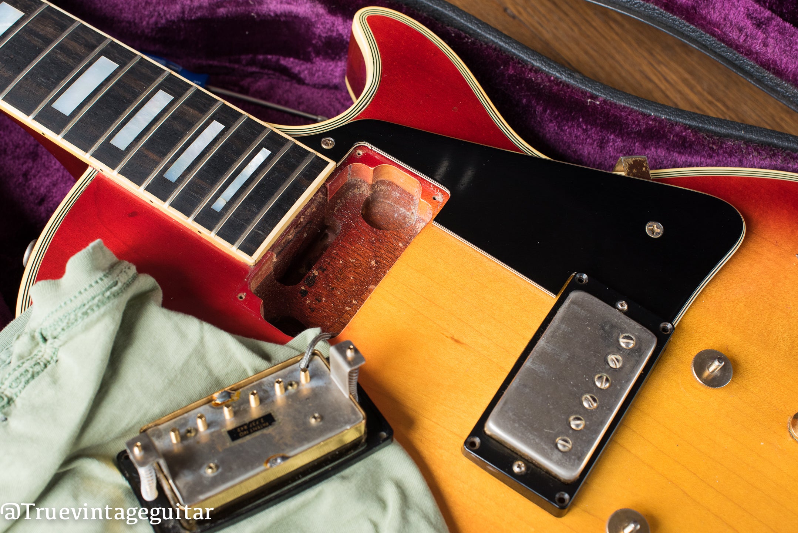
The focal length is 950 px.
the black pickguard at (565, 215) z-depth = 42.9 cm
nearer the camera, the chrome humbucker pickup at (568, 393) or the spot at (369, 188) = the chrome humbucker pickup at (568, 393)
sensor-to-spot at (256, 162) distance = 42.2 cm
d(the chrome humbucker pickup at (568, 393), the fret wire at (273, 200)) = 15.0 cm
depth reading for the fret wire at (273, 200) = 41.6 cm
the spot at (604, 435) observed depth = 38.0 cm
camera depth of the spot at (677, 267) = 42.1 cm
